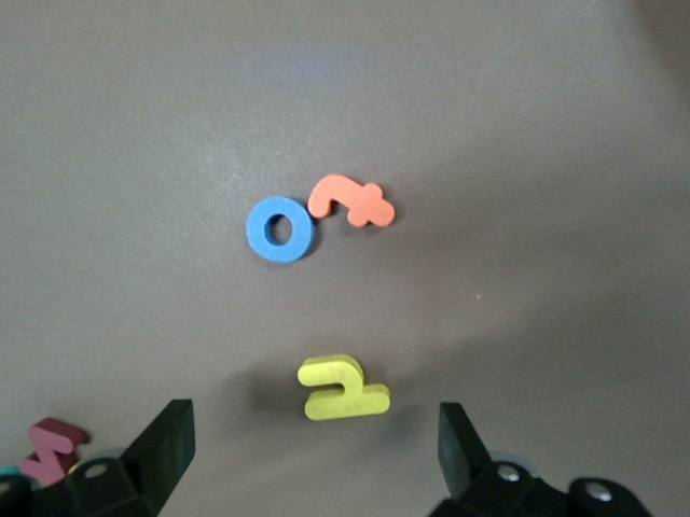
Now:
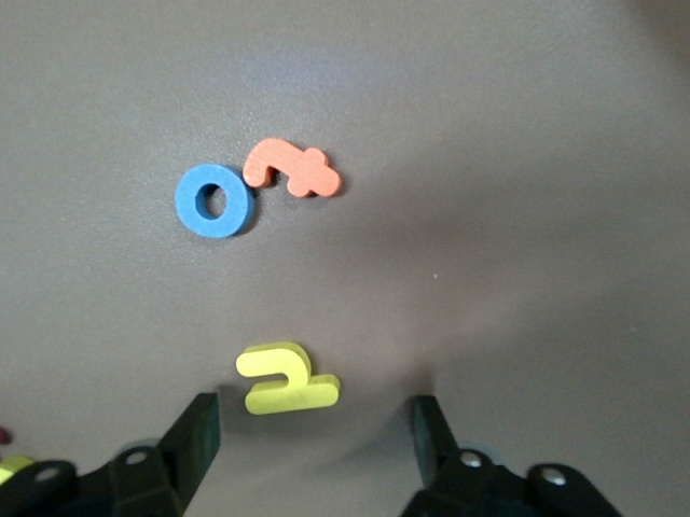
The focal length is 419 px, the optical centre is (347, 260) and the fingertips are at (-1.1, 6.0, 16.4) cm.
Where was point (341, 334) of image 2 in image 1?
[391, 348]
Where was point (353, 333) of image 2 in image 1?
[403, 347]
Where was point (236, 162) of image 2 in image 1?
[300, 194]
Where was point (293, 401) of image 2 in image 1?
[349, 408]
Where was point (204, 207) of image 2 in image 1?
[270, 234]
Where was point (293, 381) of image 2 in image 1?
[349, 390]
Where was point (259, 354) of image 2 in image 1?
[317, 366]
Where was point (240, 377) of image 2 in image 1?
[301, 386]
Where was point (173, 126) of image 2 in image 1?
[243, 162]
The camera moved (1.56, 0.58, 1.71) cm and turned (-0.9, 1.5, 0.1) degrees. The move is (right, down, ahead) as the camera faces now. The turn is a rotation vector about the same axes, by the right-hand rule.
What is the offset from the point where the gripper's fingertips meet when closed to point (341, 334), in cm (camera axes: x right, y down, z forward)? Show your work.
Same point in image 1: (391, 348)
Lens distortion: small
Corrected for the turn = (391, 348) rotated by (0.9, -1.5, -0.1) degrees = (380, 341)
Disparity in x = 380 - 341 = 39 px
Pixels from centre = 380 - 347 = 33 px
Depth = (focal length * move right - pixels from centre * move ahead) / disparity = (419 * 1.56 - 33 * 1.71) / 39 = (653.64 - 56.43) / 39 = 597.21 / 39 = 15.3 cm
Right of the camera = (x - centre x) * depth / focal length = (341 - 347) * 15.3 / 419 = -0.2 cm
Down from the camera = (y - centre y) * depth / focal length = (334 - 260) * 15.3 / 419 = 2.7 cm
Offset = (right, down, depth) - fingertips = (-0.2, 2.7, 15.3) - (-1.1, 6.0, 16.4) = (0.9, -3.3, -1.1) cm
Between the fingers? no
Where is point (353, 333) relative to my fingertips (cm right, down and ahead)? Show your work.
Same point in image 1: (403, 347)
Lens distortion: small
Corrected for the turn = (403, 347) rotated by (0.9, -1.5, -0.1) degrees = (392, 340)
Disparity in x = 392 - 353 = 39 px
Pixels from centre = 392 - 347 = 45 px
Depth = (focal length * move right - pixels from centre * move ahead) / disparity = (419 * 1.56 - 45 * 1.71) / 39 = (653.64 - 76.95) / 39 = 576.69 / 39 = 14.8 cm
Right of the camera = (x - centre x) * depth / focal length = (353 - 347) * 14.8 / 419 = 0.2 cm
Down from the camera = (y - centre y) * depth / focal length = (333 - 260) * 14.8 / 419 = 2.6 cm
Offset = (right, down, depth) - fingertips = (0.2, 2.6, 14.8) - (-1.1, 6.0, 16.4) = (1.3, -3.4, -1.6) cm
Between the fingers? no
